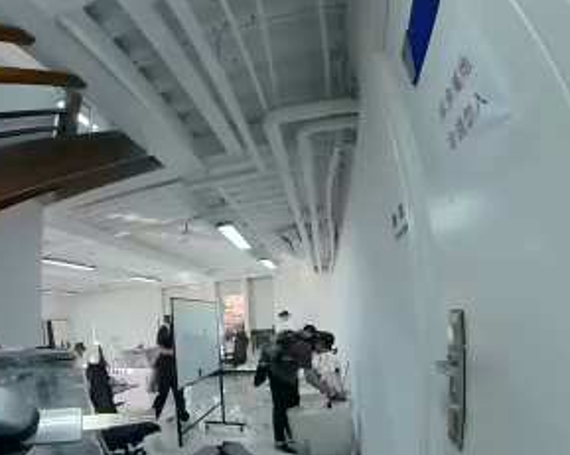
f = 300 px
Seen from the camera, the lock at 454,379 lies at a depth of 0.65 meters.
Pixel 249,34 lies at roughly 1.51 meters from the camera.
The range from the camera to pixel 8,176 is 0.86 meters.
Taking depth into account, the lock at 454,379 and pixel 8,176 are 1.58 meters apart.
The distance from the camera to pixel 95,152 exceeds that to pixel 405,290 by 0.19 meters.
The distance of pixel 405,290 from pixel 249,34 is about 1.44 meters.
